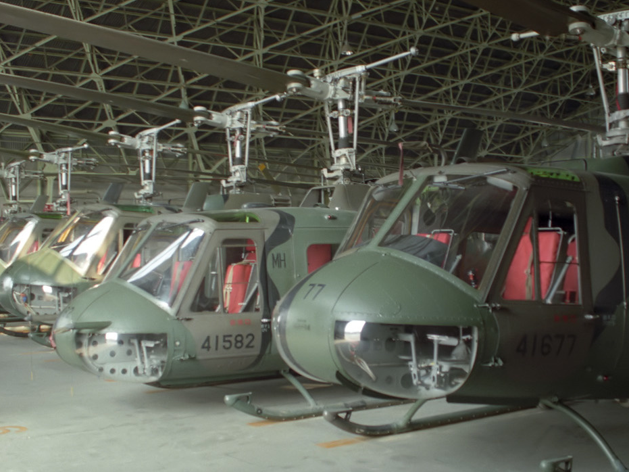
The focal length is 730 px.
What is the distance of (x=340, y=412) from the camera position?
636 cm

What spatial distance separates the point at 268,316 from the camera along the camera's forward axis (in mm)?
7511

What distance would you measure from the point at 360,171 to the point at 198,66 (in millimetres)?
2531

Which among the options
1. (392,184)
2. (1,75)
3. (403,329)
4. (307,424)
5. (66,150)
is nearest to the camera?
(403,329)

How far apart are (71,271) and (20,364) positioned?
56.1 inches

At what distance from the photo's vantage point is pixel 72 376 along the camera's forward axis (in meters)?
9.58

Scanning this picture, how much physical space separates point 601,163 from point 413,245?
2.10m

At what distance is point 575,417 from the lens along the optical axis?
490 cm

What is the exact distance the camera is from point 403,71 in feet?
86.7

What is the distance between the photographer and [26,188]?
34.3 m

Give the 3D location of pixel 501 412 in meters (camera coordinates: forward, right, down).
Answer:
(6.72, 1.73, 1.63)

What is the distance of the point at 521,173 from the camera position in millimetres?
4914

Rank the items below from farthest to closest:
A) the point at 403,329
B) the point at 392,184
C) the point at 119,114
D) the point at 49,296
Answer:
the point at 119,114, the point at 49,296, the point at 392,184, the point at 403,329

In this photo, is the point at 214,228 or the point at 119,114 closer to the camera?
the point at 214,228

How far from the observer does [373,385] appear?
4797mm

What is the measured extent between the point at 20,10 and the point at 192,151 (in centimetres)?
1014

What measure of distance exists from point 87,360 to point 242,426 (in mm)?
1668

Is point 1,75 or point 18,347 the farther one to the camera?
point 18,347

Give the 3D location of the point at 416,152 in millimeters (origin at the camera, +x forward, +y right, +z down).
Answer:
(38589, 5456, -4458)

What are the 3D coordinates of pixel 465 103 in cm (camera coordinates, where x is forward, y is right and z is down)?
(3239, 681, -600)

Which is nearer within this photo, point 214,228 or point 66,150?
point 214,228

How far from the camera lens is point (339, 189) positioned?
8645 mm

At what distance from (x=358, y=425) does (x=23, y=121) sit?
26.7 ft
